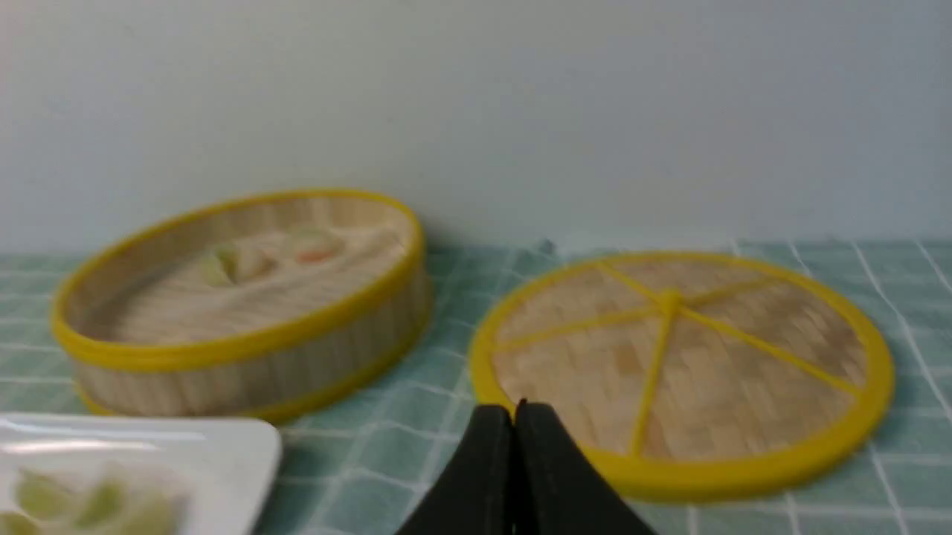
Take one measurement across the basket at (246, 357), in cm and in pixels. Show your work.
True size ≈ 23.5 cm
Edge pixels: (66, 352), (428, 275)
Size in the image = sqrt((428 - 66)^2 + (352 - 275)^2) = 370 px
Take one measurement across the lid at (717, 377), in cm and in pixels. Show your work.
True size ≈ 23.8 cm
Edge pixels: (471, 377), (895, 377)
Size in the image = 895 - 471 = 424 px
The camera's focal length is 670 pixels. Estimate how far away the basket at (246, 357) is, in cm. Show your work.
Distance from the camera = focal length * true size / size in the image = 670 * 23.5 / 370 = 42.6 cm
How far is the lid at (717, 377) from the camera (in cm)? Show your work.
Distance from the camera = focal length * true size / size in the image = 670 * 23.8 / 424 = 37.6 cm
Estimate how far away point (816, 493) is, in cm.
32.3
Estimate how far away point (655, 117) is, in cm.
54.0
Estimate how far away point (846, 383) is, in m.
0.367
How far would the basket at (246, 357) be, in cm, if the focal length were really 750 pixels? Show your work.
Distance from the camera = focal length * true size / size in the image = 750 * 23.5 / 370 = 47.6 cm
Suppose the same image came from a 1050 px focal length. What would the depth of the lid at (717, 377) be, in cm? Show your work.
Distance from the camera = focal length * true size / size in the image = 1050 * 23.8 / 424 = 58.9 cm
